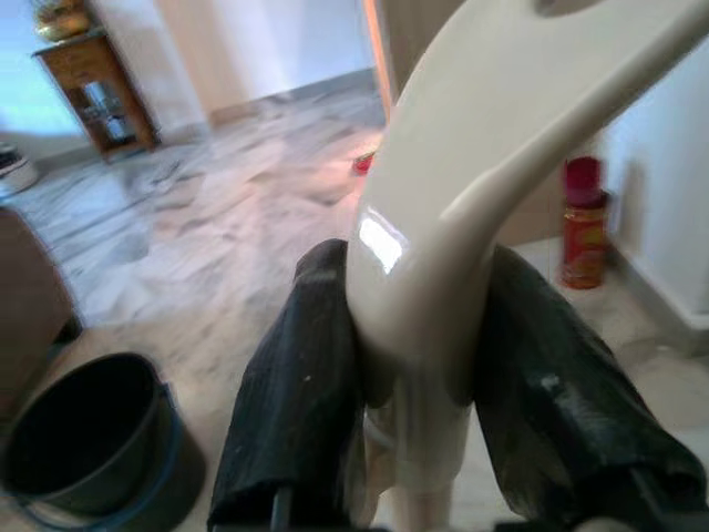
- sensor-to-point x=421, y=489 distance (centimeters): 10.0
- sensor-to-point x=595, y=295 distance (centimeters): 100.2
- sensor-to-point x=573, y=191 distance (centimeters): 89.4
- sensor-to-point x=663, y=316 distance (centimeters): 87.4
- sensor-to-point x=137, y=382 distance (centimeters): 88.0
